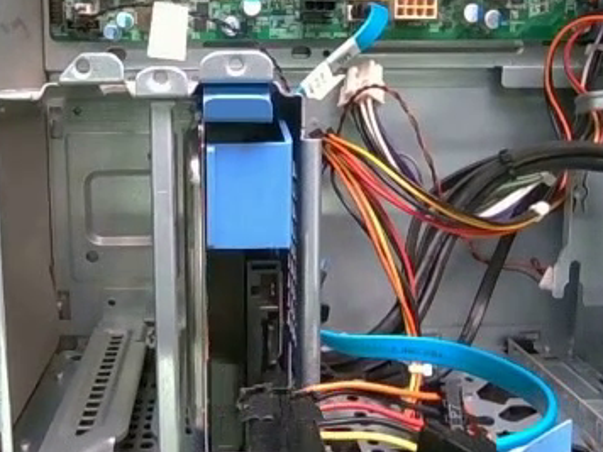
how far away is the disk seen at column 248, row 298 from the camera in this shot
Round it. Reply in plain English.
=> The z-distance from the camera to the disk seen at column 248, row 298 is 0.18 meters.
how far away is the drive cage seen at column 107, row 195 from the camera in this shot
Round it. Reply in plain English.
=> The z-distance from the camera to the drive cage seen at column 107, row 195 is 0.32 meters.
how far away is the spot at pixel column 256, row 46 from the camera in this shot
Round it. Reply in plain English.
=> The z-distance from the camera to the spot at pixel column 256, row 46 is 0.30 meters.
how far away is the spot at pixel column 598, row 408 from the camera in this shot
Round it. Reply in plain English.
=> The z-distance from the camera to the spot at pixel column 598, row 408 is 0.30 meters.
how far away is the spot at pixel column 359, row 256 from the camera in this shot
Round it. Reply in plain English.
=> The z-distance from the camera to the spot at pixel column 359, row 256 is 0.34 meters.
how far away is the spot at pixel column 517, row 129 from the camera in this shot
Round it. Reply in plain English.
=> The z-distance from the camera to the spot at pixel column 517, row 129 is 0.34 meters.
